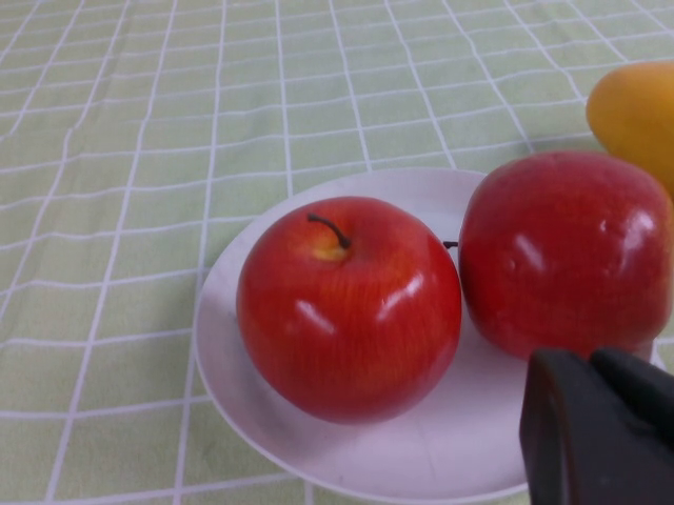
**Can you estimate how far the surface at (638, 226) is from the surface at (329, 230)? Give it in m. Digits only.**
0.10

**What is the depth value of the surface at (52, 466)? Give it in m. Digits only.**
0.25

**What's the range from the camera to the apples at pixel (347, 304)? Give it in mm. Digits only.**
199

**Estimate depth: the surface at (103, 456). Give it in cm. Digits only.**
25

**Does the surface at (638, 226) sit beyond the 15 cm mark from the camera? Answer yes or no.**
Yes

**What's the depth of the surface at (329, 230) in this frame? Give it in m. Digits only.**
0.22

